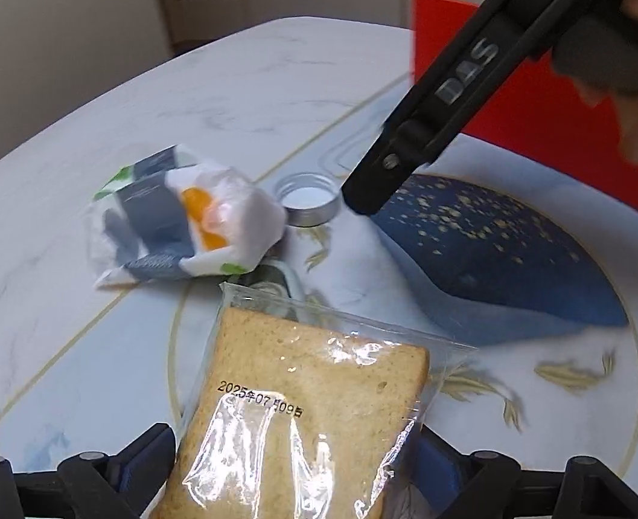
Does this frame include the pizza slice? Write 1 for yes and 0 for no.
0

